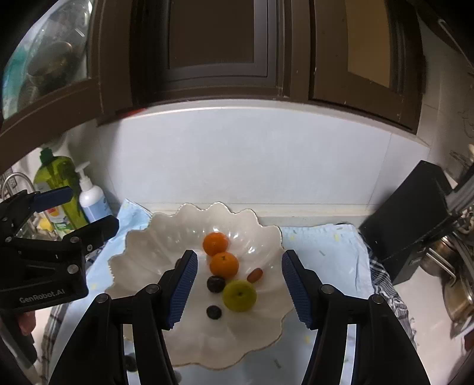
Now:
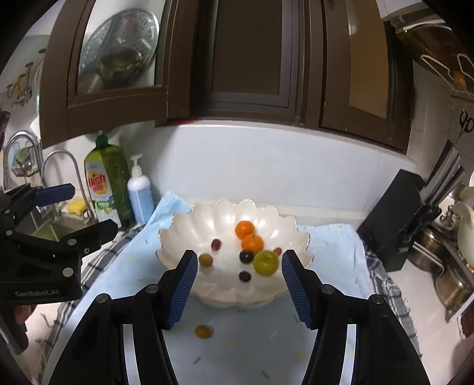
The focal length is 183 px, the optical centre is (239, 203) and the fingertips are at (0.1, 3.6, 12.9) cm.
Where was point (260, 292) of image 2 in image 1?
[234, 335]
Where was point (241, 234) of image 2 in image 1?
[211, 252]
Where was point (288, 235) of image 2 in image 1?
[270, 252]
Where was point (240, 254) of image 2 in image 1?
[209, 281]
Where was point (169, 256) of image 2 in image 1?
[125, 290]
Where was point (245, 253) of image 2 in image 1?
[214, 280]
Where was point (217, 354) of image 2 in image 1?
out of view
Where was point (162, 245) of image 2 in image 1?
[114, 277]
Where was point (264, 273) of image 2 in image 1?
[237, 310]
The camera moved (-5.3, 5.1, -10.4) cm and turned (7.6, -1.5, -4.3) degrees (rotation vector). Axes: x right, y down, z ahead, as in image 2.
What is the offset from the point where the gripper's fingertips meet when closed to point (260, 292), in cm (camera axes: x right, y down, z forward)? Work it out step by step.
Match in image 1: (234, 335)
Lens distortion: too large to triangulate
Depth by eye ~ 28.0 cm
Right of the camera ~ 3.5 cm
Down from the camera ~ 15.0 cm
Offset = (right, down, depth) - fingertips = (3.5, 15.0, 28.0) - (0.1, 3.6, 12.9) = (3.4, 11.4, 15.1) cm
Would closing now pinch that exact spot? no
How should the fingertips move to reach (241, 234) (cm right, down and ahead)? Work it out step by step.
Match in image 1: (211, 252)
Lens distortion: small
With the camera's turn undone = (211, 252) rotated by (-7.6, 1.5, 4.3) degrees = (210, 277)
Parallax in y = 277 - 234 = 43 px
Pixels from centre = 277 - 203 = 74 px
Depth = (focal length * move down - pixels from centre * move ahead) / parallax = (183 * 5.1 - 74 * (-10.4)) / 43 = (933.3 - (-769.6)) / 43 = 1702.9 / 43 = 39.6 cm
Right of the camera = (x - centre x) * depth / focal length = (241 - 239) * 39.6 / 183 = 0.4 cm
Down from the camera = (y - centre y) * depth / focal length = (234 - 203) * 39.6 / 183 = 6.7 cm
Offset = (right, down, depth) - fingertips = (0.4, 6.7, 39.6) - (0.1, 3.6, 12.9) = (0.3, 3.1, 26.7) cm
Would closing now pinch that exact spot? no
